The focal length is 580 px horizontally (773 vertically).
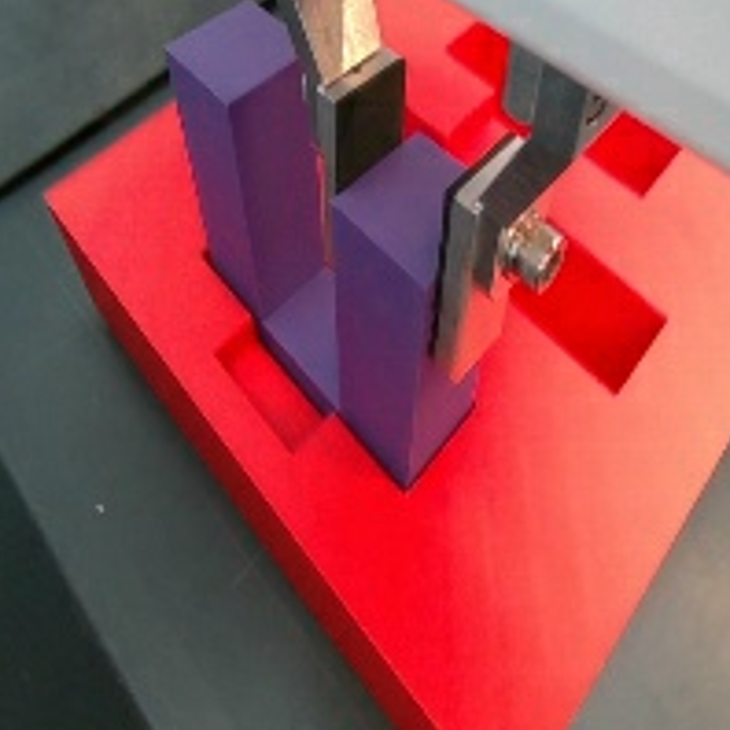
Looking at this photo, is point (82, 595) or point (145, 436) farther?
point (145, 436)

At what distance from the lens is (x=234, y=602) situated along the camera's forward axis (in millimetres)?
209

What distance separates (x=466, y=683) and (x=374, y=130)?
10.8cm

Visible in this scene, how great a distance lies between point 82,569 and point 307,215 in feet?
0.430

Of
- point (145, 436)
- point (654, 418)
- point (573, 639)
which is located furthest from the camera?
point (145, 436)

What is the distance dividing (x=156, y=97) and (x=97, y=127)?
0.036 m

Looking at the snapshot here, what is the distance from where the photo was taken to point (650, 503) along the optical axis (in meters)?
0.168

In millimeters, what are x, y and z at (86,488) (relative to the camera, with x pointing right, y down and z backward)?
(-112, 38, -232)

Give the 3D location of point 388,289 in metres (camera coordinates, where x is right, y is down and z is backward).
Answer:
(0.006, -0.014, -0.140)

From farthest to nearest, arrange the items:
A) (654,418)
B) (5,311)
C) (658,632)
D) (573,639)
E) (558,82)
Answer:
(5,311) → (658,632) → (654,418) → (573,639) → (558,82)

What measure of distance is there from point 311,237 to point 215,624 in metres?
0.112

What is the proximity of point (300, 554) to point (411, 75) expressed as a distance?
0.171m

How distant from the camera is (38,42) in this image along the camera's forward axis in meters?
0.312

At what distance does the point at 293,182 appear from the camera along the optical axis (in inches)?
7.77

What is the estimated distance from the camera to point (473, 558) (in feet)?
0.531

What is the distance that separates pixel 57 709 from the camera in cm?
16.2

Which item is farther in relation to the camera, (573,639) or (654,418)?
(654,418)

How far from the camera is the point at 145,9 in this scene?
339 mm

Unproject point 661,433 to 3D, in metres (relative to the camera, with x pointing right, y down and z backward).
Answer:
(0.093, 0.016, -0.179)

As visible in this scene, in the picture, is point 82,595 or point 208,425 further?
point 82,595

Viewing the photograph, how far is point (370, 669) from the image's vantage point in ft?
0.560

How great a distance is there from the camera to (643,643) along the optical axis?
7.92 inches

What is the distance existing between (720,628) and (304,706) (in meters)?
0.151
